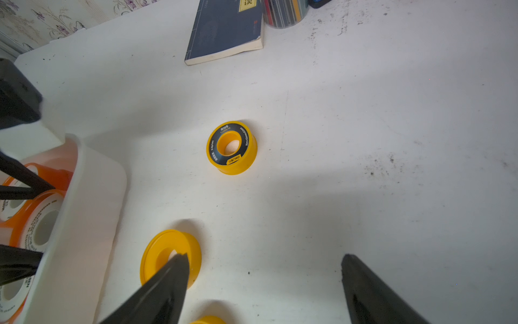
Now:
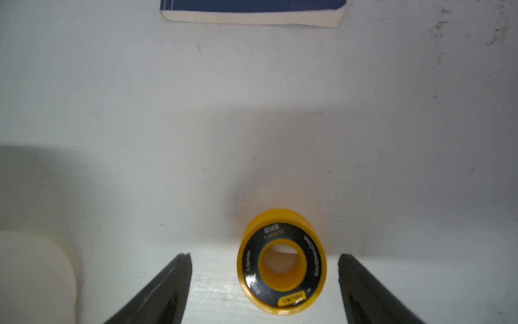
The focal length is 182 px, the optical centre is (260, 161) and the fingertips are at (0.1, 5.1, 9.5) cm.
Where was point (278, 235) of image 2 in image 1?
[227, 130]
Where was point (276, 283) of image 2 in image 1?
[227, 153]
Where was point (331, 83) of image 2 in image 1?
[261, 70]
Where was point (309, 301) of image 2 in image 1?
[242, 158]
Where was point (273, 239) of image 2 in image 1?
[225, 132]
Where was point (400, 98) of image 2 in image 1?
[296, 67]
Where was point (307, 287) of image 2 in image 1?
[242, 152]
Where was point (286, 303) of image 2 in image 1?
[231, 162]
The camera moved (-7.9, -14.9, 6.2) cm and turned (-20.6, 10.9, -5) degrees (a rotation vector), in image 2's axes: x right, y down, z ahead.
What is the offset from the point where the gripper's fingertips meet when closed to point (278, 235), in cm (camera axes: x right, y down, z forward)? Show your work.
Match in image 1: (227, 130)
Lens distortion: small
With the camera's turn undone = (227, 130) rotated by (20.6, -10.9, 5) degrees = (188, 45)
Parallax in y = 45 - 235 = -190 px
Pixels from centre = 45 - 161 = -116 px
Depth = (focal length · move down - pixels from centre · move ahead) / parallax = (182 · (-14.9) - (-116) · 6.2) / (-190) = (-2711.8 - (-719.2)) / (-190) = -1992.6 / (-190) = 10.5 cm
Right of the camera ≈ 1.1 cm
Down from the camera ≈ 4.0 cm
Offset = (right, down, depth) - fingertips = (1.1, 4.0, 10.5) - (0.1, 5.1, 9.5) = (1.0, -1.1, 1.0) cm
Between the fingers? maybe
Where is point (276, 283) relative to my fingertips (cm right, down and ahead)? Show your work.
Match in image 1: (227, 153)
Lens distortion: small
With the camera's turn undone = (227, 153) rotated by (20.6, -10.9, 5) degrees = (188, 75)
Parallax in y = 75 - 283 = -208 px
Pixels from centre = 75 - 161 = -86 px
Depth = (focal length · move down - pixels from centre · move ahead) / parallax = (182 · (-14.9) - (-86) · 6.2) / (-208) = (-2711.8 - (-533.2)) / (-208) = -2178.6 / (-208) = 10.5 cm
Right of the camera ≈ 1.0 cm
Down from the camera ≈ 6.6 cm
Offset = (right, down, depth) - fingertips = (1.0, 6.6, 10.5) - (0.1, 5.1, 9.5) = (0.9, 1.5, 1.0) cm
Between the fingers? no
